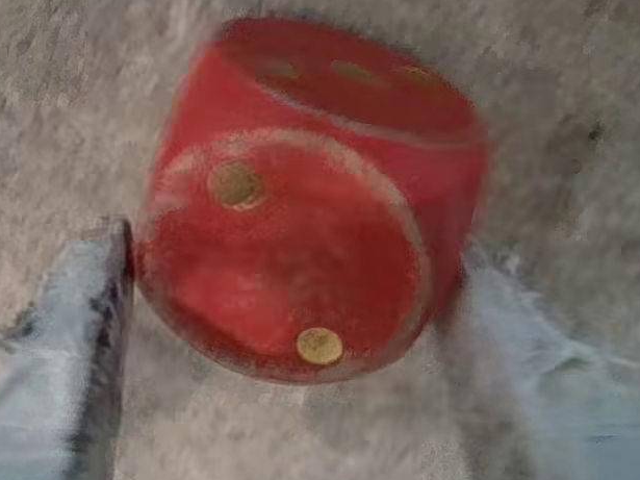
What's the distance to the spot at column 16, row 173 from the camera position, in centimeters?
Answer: 15.7 centimeters.
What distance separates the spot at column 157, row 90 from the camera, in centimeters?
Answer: 14.2 centimeters.
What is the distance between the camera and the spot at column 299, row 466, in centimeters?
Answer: 19.4 centimeters.
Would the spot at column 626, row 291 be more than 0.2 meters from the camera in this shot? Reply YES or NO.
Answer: NO.
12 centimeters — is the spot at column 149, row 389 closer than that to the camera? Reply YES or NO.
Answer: NO.
